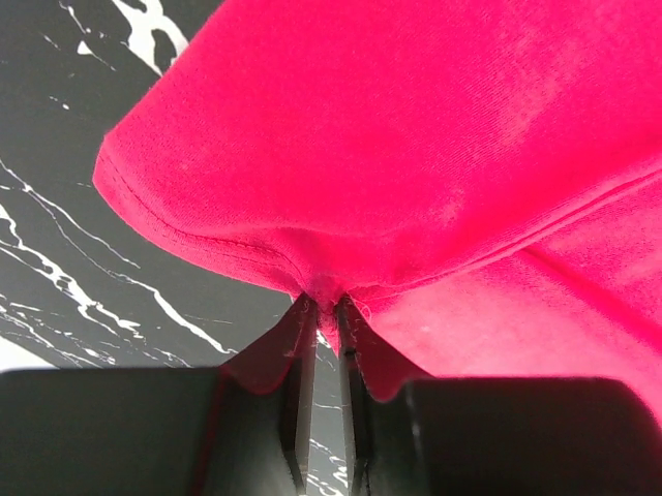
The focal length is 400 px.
[request] Tell me how far it is between point (211, 54) and the t-shirt at pixel (415, 134). Report lengths in centimetres.
[reply] approx. 5.0 cm
[request] What's the depth of the t-shirt at pixel (415, 134) in this frame, in centimetres?
[reply] approx. 9.7 cm
[request] Estimate depth: point (155, 304). Report lengths in centimetres.
[reply] approx. 18.7 cm
[request] Find the distance between point (510, 281) and the camera. Report lengths in centimetres.
[reply] approx. 12.5 cm
